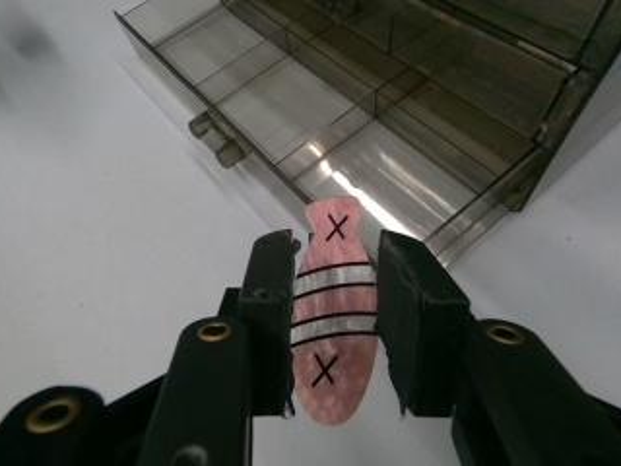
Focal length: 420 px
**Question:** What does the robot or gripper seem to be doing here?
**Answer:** It seems to be putting the held item into a drawer or taking it out.

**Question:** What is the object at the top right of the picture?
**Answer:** It is a see-through, smoky-tinted organizer with a divided drawer pulled out.

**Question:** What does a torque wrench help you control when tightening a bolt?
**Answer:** How much turning force is applied.

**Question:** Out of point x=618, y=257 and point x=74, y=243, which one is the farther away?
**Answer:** point x=74, y=243

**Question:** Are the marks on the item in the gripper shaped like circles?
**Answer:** No, they are X-shaped.

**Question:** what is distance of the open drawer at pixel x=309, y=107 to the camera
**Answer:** about 0.223 meters

